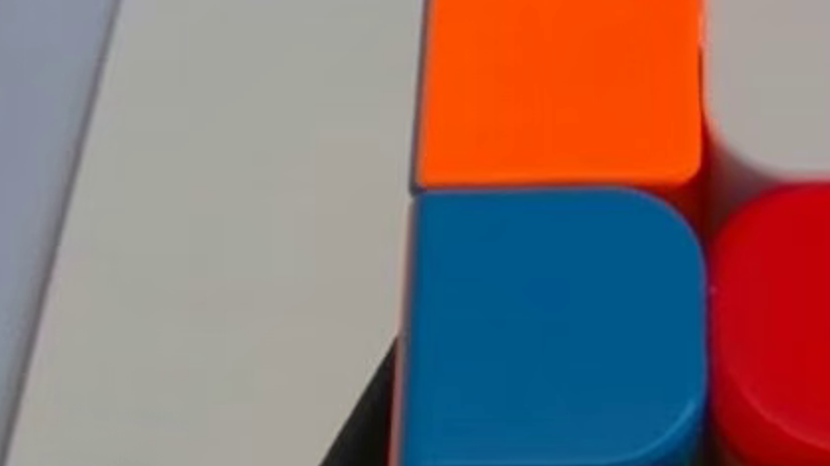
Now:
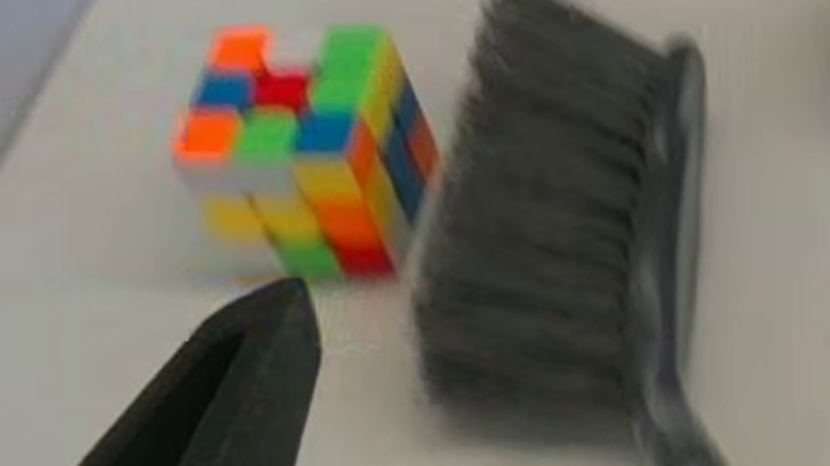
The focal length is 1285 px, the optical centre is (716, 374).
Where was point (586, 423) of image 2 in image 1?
out of view
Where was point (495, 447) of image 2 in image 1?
out of view
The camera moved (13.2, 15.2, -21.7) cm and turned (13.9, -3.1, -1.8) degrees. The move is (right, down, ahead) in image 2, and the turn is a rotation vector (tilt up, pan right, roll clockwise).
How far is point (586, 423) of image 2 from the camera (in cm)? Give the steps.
Match in image 1: out of view, so can't triangulate
Depth by eye ≈ 37.3 cm
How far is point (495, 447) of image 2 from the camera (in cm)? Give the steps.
Match in image 1: out of view, so can't triangulate
Depth by eye ≈ 37.2 cm
